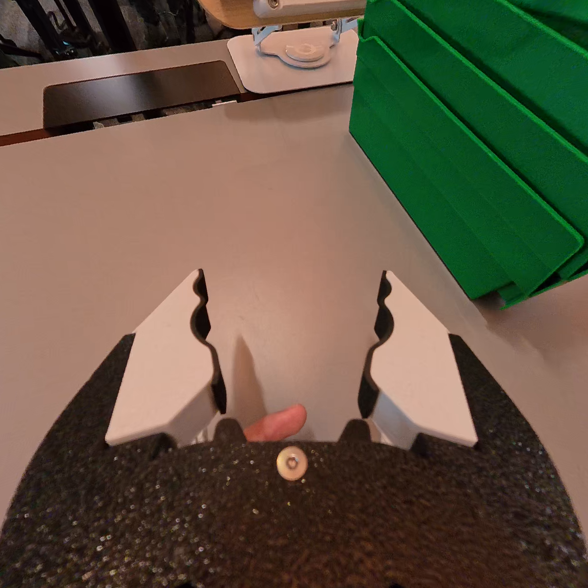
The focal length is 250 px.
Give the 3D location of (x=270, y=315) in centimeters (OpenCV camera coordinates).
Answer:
(-2.1, 1.9, 22.1)

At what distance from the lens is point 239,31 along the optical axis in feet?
5.453

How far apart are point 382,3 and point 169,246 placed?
0.938ft

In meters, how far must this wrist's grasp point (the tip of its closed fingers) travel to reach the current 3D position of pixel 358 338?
0.100

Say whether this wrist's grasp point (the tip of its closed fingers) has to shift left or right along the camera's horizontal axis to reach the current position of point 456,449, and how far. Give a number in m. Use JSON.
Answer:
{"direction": "right", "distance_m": 0.037}

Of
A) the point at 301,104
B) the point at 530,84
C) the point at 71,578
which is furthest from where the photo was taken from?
the point at 301,104

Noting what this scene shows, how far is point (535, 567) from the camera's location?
4.0 cm

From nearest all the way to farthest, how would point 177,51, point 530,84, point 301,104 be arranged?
1. point 530,84
2. point 301,104
3. point 177,51

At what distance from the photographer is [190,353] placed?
0.261ft

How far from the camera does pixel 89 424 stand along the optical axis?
0.060 metres

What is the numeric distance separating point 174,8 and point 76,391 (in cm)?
285.3

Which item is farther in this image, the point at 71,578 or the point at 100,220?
the point at 100,220

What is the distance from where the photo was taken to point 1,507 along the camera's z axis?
0.523 feet

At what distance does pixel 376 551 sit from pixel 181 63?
0.558 m

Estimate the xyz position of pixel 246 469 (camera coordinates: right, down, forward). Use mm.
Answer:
(-9, 35, 49)

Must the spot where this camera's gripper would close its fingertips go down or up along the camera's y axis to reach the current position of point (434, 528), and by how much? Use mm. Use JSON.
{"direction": "down", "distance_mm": 54}

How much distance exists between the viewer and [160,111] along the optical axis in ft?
1.118

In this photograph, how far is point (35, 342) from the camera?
8.00 inches

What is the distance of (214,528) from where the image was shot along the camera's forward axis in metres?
0.042

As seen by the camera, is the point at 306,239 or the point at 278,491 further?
the point at 306,239

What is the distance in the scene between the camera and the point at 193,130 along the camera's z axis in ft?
1.052

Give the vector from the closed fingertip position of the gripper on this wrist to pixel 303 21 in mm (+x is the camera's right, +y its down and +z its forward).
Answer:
(11, -286, 120)

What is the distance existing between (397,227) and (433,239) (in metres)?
0.038

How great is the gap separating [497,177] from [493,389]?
167 millimetres

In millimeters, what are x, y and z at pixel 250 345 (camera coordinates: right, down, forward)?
(-37, 44, 209)

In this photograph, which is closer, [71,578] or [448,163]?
[71,578]

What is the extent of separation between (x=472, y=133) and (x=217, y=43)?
0.463 metres
